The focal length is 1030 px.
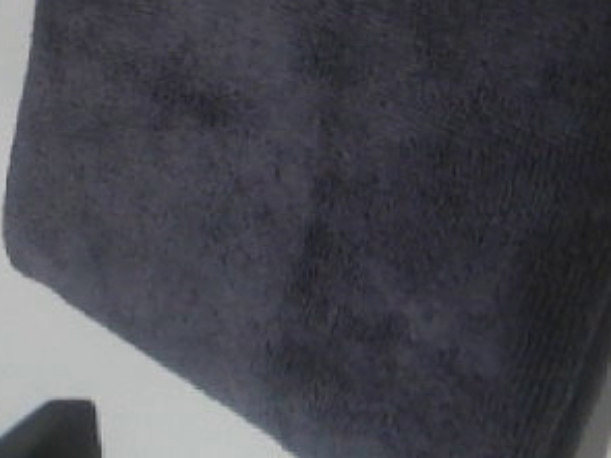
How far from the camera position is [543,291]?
6.56 inches

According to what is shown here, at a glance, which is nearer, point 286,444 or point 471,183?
point 471,183

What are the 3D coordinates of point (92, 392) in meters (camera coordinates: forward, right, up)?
(0.275, -0.054, -0.042)

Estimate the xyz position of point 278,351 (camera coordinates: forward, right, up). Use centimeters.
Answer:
(21.3, -0.5, -2.5)

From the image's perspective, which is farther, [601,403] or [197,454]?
[197,454]

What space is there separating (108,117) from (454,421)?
10.4cm

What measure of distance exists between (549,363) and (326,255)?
0.161 ft

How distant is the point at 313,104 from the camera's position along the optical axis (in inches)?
7.59

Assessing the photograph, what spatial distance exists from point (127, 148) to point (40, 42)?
0.128ft

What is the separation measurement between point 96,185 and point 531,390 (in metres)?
0.115

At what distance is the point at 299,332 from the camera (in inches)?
8.17

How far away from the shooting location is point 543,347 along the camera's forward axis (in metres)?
0.169

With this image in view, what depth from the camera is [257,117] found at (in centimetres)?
20.4

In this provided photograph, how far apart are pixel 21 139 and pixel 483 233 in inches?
5.28

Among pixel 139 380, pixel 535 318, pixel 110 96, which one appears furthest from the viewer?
pixel 139 380

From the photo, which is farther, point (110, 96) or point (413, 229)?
point (110, 96)

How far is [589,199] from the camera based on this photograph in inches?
6.25

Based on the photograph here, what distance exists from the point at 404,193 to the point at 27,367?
15.0cm

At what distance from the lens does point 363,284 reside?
192 millimetres

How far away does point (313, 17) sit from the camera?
0.620 feet

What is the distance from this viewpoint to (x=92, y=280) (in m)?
0.247

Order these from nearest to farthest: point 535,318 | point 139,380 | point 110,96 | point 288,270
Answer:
point 535,318 < point 288,270 < point 110,96 < point 139,380

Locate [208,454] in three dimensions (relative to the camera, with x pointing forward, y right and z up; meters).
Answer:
(0.251, -0.023, -0.053)
